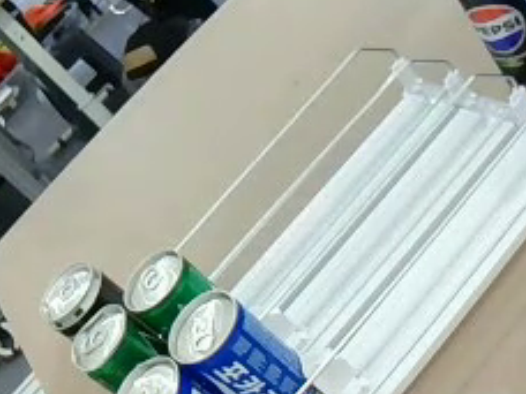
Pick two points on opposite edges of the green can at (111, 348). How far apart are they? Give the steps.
True size: about 4.8 cm
Edges: (85, 373), (136, 326)
Size in the image = sqrt((136 - 85)^2 + (373 - 326)^2) = 69 px
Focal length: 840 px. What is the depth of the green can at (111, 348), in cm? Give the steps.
Distance = focal length * true size / size in the image = 840 * 4.8 / 69 = 58.4 cm
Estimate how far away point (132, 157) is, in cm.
103.6
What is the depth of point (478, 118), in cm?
69.7
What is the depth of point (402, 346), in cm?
58.7
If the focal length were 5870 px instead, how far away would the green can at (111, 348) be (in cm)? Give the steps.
Distance = focal length * true size / size in the image = 5870 * 4.8 / 69 = 408.3 cm
